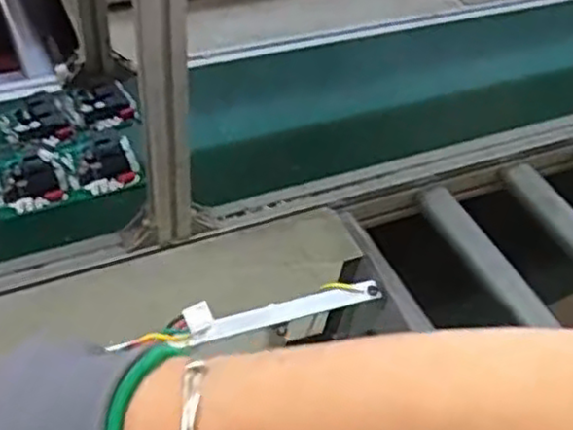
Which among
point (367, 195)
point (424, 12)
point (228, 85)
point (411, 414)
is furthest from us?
point (424, 12)

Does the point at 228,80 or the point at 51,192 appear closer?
the point at 51,192

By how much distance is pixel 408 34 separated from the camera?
1.26 m

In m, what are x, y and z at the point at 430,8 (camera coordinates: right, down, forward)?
(0.269, -0.386, 1.321)

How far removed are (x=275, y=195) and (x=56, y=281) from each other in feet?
0.96

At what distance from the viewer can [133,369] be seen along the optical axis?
287 millimetres

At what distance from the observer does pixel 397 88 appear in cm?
118.6

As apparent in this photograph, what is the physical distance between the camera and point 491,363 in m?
0.23

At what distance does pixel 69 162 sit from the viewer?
92.4cm

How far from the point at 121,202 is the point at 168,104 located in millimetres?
222

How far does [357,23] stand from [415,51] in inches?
4.46

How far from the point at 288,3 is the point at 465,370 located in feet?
3.57

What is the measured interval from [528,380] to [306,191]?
0.73 meters

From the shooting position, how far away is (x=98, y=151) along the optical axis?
93.1cm

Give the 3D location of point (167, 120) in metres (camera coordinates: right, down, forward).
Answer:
(-0.120, -0.096, 0.721)

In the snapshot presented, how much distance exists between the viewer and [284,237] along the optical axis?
35.19 inches

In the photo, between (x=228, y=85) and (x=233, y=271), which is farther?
(x=228, y=85)

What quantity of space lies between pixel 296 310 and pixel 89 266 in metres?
0.46

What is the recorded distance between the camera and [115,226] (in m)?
0.87

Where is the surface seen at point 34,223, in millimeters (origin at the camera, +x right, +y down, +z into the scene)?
(-303, 10, 861)

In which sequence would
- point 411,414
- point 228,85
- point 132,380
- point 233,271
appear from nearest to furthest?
point 411,414 < point 132,380 < point 233,271 < point 228,85

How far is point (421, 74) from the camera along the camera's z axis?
121.2 centimetres
